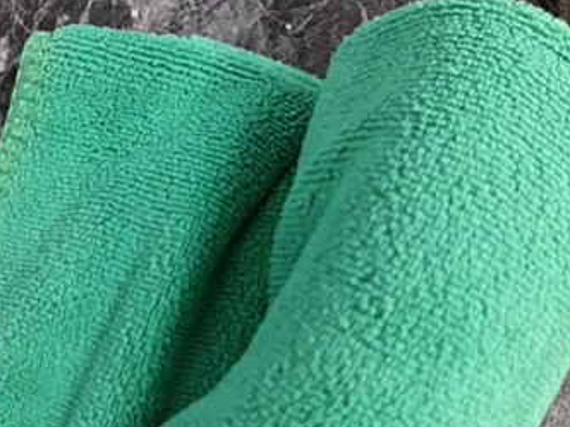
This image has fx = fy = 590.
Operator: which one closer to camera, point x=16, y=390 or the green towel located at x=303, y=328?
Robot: The green towel located at x=303, y=328.
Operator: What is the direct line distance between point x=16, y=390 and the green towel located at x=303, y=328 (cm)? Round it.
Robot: Estimated: 6 cm.
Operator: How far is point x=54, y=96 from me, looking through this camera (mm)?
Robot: Maybe 112 mm.
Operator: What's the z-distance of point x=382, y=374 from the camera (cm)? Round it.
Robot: 7 cm or so.
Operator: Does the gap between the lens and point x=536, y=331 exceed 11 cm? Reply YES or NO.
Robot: NO
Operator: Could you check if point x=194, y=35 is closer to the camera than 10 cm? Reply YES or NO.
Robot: NO
